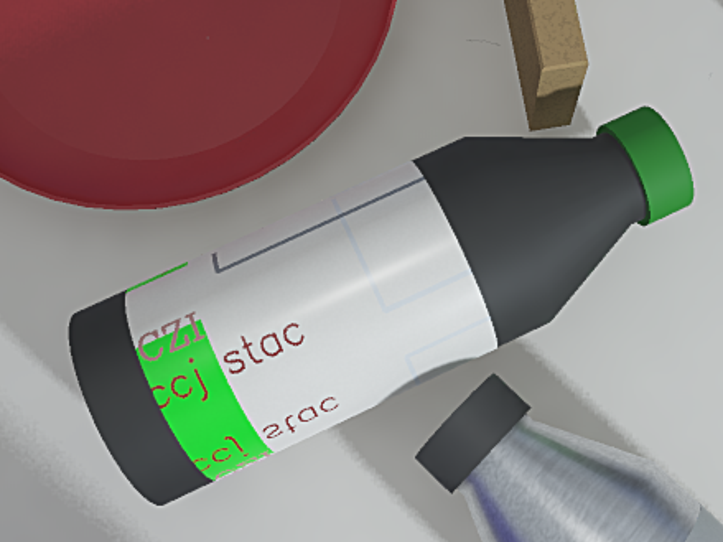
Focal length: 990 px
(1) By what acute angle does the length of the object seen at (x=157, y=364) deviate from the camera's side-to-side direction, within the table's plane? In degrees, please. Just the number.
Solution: 24
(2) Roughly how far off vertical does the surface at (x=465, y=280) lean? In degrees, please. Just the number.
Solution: 63
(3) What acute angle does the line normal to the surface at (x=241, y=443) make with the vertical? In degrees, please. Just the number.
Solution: 61
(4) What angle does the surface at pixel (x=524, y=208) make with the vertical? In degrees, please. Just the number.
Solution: 65
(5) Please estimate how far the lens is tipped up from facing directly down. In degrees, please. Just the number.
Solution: 14
